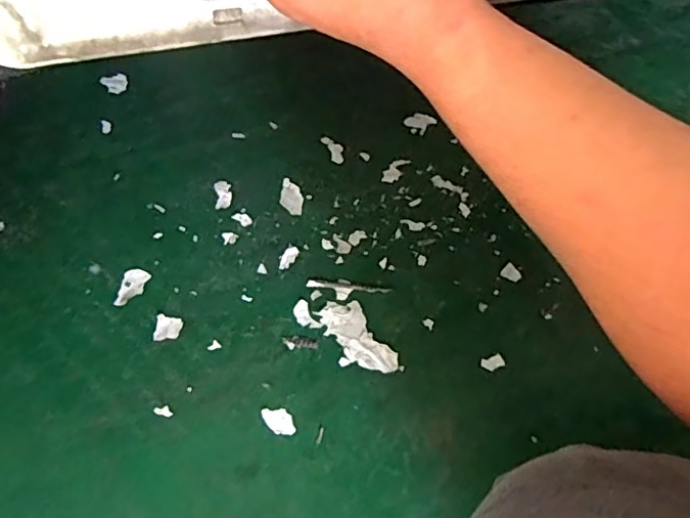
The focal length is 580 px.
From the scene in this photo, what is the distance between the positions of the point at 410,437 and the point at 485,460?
77mm

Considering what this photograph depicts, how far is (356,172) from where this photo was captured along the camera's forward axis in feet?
2.591

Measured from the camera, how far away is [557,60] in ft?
0.895

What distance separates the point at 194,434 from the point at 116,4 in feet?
1.335

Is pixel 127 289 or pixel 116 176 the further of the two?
pixel 116 176

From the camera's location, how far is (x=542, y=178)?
0.263 metres

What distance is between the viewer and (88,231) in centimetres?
70.9

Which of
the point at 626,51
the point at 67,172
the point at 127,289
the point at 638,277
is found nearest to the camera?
the point at 638,277

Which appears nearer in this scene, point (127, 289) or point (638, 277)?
point (638, 277)

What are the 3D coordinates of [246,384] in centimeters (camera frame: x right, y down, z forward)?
(-10.5, 13.4, 62.0)

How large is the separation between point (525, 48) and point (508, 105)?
0.032 m

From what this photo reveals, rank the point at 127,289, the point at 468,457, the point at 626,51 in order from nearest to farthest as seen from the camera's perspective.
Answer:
the point at 468,457 < the point at 127,289 < the point at 626,51

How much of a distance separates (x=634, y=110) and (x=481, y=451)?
0.429 m

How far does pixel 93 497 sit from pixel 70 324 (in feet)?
0.625

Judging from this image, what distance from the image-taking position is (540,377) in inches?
25.43

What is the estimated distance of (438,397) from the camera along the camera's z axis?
24.85 inches

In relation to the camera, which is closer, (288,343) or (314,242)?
(288,343)

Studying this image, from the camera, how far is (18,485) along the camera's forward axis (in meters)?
0.555

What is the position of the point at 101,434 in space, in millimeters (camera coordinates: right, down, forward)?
(-249, 179, 584)

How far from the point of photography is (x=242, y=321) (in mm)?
659

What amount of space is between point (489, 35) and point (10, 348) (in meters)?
0.589

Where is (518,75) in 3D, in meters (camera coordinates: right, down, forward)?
(0.076, -0.081, 0.263)

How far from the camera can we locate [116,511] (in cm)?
55.2
